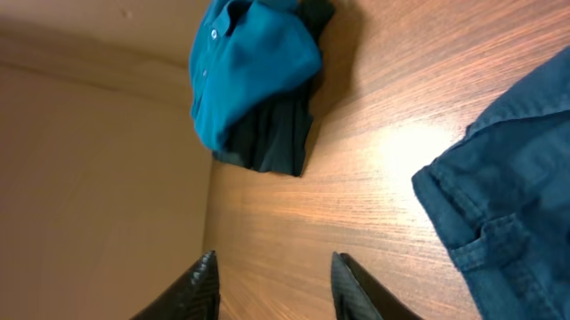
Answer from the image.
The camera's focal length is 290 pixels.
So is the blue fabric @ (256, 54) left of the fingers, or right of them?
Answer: left
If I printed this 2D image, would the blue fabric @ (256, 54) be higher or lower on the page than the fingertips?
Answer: higher
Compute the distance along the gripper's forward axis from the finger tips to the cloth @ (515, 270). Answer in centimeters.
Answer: 5.1 centimeters
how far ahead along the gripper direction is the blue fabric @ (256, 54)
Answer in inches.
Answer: 11.7 inches
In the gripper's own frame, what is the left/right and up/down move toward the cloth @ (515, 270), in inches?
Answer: right: 5.2 inches / down: 2.1 inches
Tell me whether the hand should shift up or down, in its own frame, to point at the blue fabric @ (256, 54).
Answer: up
